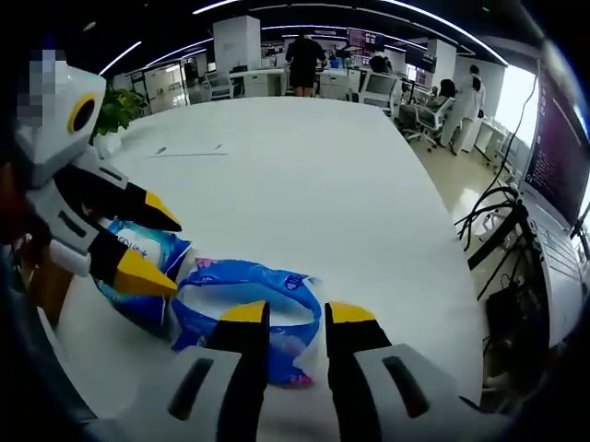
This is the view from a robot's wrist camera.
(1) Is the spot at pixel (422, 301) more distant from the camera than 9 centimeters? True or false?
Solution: true
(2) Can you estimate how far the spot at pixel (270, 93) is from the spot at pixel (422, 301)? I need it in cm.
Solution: ~327.5 centimeters
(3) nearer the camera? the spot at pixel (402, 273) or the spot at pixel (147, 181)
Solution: the spot at pixel (402, 273)
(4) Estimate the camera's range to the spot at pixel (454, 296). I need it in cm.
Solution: ~16.8 centimeters
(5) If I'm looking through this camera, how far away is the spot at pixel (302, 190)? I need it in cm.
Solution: ~30.1 centimeters
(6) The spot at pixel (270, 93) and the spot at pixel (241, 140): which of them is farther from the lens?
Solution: the spot at pixel (270, 93)
